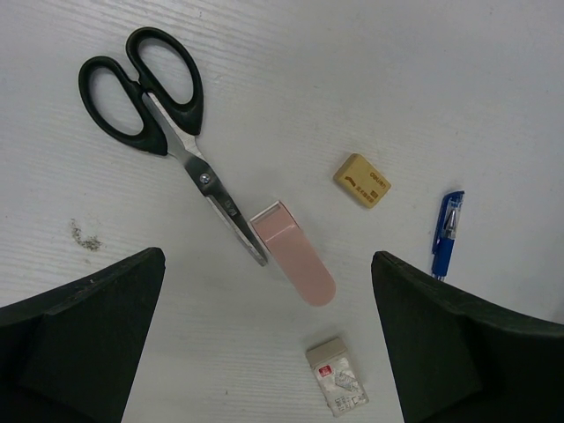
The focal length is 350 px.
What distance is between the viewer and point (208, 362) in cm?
24.5

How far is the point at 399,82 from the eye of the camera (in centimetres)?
22.6

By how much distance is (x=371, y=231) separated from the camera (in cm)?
24.7

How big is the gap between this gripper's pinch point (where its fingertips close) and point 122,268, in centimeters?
5.8

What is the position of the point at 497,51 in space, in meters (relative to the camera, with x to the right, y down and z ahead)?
(0.151, -0.114, 0.235)

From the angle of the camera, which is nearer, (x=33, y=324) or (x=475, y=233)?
(x=33, y=324)

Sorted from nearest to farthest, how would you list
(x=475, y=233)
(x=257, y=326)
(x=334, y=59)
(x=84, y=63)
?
1. (x=84, y=63)
2. (x=334, y=59)
3. (x=257, y=326)
4. (x=475, y=233)

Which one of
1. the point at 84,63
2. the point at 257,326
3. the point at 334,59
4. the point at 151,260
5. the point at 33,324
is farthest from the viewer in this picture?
the point at 257,326

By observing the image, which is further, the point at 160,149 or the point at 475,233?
the point at 475,233

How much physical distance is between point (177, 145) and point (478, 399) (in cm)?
18.5

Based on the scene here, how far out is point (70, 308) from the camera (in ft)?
0.275

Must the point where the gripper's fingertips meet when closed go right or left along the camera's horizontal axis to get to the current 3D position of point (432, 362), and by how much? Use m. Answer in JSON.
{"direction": "right", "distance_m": 0.047}

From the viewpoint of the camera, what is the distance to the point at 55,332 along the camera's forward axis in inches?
3.10

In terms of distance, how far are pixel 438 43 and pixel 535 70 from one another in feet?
0.268

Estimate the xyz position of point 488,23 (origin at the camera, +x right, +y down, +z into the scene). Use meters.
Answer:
(0.142, -0.130, 0.229)

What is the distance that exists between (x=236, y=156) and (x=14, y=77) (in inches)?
4.92

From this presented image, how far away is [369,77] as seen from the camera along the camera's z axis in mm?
221

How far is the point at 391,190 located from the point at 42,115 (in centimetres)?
22.0

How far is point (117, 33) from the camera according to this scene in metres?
0.186

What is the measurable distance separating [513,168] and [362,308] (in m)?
0.157

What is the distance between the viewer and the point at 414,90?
229mm

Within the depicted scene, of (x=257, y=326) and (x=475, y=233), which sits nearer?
(x=257, y=326)

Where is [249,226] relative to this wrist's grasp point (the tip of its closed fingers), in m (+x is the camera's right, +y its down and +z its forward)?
(-0.013, -0.011, 0.077)

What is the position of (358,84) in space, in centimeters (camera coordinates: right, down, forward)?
(5.1, -8.5, 22.1)

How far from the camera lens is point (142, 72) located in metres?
0.186

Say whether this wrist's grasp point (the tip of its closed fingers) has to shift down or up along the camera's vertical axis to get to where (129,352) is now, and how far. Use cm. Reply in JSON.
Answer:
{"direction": "down", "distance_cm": 3.0}

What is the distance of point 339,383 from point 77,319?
0.709 ft
